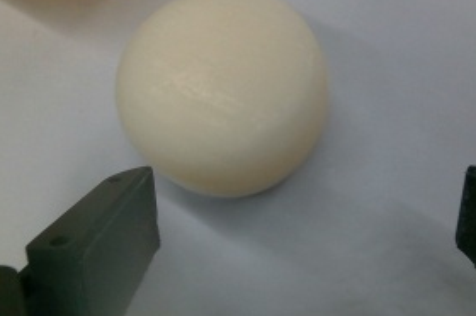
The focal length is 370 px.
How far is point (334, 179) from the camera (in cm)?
13.3
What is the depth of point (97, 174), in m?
0.144
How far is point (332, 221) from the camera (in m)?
0.129
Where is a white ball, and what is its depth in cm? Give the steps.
Position in the image: (221, 97)
Endpoints: (118, 92), (325, 92)
Size in the image = 325 - 118 = 207 px
Actual size ≈ 6.3 cm
Distance from the camera = focal length × actual size / size in the image = 370 × 6.3 / 207 = 11.3 cm
